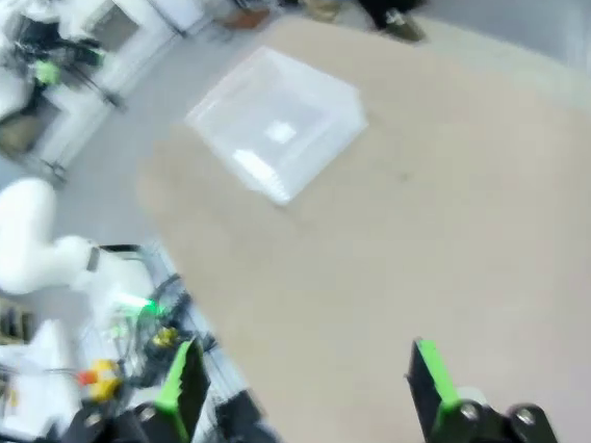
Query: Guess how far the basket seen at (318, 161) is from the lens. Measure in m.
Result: 0.566 m
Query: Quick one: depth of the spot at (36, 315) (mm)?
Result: 2664 mm
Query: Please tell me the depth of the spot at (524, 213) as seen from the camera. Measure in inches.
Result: 15.6 in
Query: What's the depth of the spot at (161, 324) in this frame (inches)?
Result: 30.3 in
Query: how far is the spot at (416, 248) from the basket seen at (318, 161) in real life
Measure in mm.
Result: 205 mm
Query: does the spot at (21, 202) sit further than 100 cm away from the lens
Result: No
